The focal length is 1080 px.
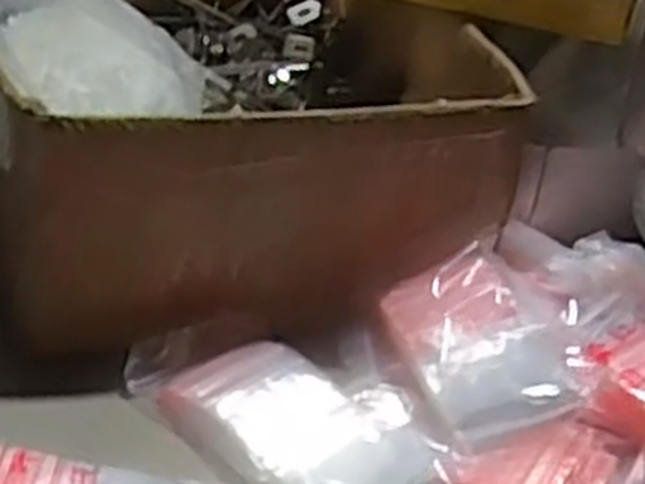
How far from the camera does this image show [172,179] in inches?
17.91

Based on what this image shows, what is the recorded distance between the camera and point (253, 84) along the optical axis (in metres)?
0.681

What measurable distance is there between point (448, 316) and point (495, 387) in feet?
0.127

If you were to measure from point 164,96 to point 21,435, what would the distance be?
0.538 ft

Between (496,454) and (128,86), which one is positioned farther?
(128,86)

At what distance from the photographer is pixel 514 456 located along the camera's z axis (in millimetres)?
441

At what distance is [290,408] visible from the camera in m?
0.455

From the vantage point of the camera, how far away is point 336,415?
0.455m

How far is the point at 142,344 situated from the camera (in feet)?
1.570

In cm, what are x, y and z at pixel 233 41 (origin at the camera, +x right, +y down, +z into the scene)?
(-5.8, -13.2, 70.6)

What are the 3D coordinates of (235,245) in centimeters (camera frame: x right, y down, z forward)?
(-3.9, 0.2, 48.0)

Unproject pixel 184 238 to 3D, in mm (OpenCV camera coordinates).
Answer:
(-60, -2, 468)

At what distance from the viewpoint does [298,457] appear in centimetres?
43.4

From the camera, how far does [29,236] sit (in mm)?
453

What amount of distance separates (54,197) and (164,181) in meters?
0.046

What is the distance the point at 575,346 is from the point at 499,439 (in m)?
0.053

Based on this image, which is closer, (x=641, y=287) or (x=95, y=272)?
(x=95, y=272)

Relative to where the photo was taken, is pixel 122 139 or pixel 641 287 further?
pixel 641 287

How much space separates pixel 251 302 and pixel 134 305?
5.7 cm

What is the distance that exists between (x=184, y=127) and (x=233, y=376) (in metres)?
0.110

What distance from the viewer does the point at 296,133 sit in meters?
0.467
